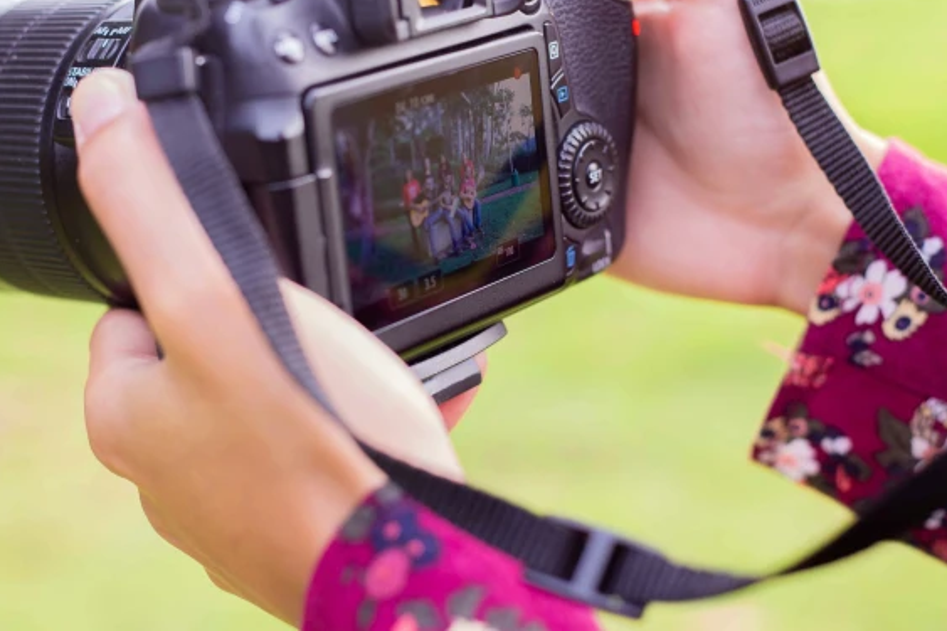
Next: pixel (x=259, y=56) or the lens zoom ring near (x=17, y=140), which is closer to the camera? Pixel (x=259, y=56).
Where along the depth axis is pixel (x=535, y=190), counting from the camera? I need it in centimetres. 49.6 cm.
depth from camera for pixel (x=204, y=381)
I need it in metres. 0.403 m.
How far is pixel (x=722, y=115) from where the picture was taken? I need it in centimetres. 54.9 cm.
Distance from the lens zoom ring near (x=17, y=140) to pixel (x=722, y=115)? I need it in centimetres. 19.0 cm.
